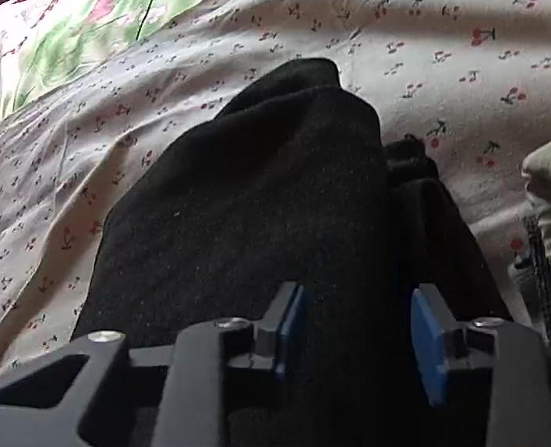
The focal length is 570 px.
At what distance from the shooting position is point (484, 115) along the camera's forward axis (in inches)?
10.28

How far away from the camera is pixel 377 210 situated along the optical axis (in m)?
0.17

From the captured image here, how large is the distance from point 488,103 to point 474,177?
3.8 centimetres

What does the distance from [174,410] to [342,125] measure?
135mm

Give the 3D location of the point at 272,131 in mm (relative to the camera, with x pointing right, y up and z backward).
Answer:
(-1, 32, -206)

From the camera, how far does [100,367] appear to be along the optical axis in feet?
0.26

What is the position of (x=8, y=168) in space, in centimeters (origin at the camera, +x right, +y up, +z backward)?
(-29.5, 5.3, -59.0)

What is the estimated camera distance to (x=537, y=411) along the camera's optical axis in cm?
6.5

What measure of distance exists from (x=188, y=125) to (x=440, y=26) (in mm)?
196

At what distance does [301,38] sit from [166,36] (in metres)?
0.19

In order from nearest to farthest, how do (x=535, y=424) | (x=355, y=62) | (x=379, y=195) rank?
(x=535, y=424) < (x=379, y=195) < (x=355, y=62)

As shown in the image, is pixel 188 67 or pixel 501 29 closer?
pixel 501 29

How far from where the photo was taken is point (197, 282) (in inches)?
7.43

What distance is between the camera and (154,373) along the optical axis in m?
0.09

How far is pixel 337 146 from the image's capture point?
185 mm

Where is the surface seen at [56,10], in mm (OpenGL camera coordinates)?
(-404, 368, -944)

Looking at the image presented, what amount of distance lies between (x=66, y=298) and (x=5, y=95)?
469 mm

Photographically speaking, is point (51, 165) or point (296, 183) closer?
point (296, 183)

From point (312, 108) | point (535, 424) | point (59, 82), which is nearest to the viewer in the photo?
point (535, 424)

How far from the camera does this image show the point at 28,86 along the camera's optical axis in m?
0.72

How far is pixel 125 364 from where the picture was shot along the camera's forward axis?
0.09m

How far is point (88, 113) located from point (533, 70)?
41.4 centimetres
